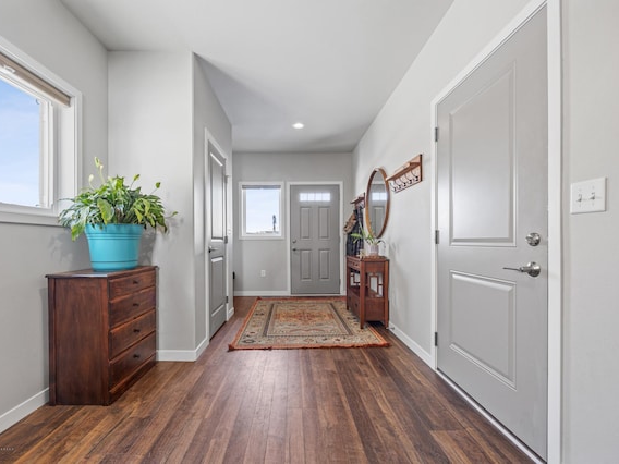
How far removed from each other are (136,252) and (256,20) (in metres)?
1.85

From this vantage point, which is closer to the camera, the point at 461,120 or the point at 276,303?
the point at 461,120

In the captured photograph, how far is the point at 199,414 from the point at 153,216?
128 centimetres

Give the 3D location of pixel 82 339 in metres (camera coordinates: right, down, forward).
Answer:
(-1.33, 0.63, 1.78)

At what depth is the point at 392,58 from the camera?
2.72 meters

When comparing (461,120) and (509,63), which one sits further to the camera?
(461,120)

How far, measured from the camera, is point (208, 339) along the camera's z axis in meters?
2.89

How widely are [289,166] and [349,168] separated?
1.07 metres

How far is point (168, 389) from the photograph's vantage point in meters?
2.00

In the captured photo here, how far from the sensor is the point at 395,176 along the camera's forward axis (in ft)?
10.3

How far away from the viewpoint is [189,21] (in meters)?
2.19

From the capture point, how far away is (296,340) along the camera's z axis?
117 inches

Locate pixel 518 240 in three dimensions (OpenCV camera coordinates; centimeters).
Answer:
(97, 4, 149)

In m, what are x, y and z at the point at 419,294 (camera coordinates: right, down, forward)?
(0.91, 0.52, 2.65)

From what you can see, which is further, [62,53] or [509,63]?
[62,53]

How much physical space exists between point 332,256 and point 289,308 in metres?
1.55

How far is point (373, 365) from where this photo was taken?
2.42 meters

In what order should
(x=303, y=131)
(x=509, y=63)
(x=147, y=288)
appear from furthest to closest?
1. (x=303, y=131)
2. (x=147, y=288)
3. (x=509, y=63)

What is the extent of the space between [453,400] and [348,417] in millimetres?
675

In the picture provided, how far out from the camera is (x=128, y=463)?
1.32 metres

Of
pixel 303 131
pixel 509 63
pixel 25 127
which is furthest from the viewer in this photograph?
pixel 303 131

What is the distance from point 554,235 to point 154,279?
2485 millimetres

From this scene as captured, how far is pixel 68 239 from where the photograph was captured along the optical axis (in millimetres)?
2041
